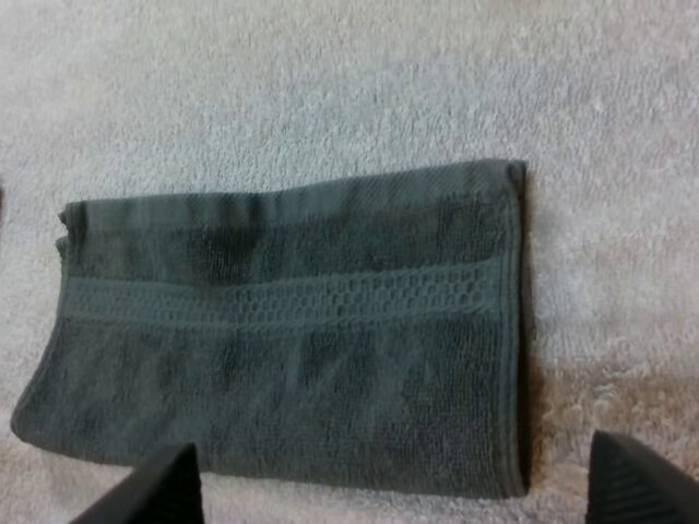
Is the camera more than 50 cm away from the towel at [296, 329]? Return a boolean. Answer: False
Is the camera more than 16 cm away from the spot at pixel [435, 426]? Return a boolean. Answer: True
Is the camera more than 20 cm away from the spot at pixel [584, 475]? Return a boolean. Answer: True
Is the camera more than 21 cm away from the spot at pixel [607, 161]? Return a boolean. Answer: True
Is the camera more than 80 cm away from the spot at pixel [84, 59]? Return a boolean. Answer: False
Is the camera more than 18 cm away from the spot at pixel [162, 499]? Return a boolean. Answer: False
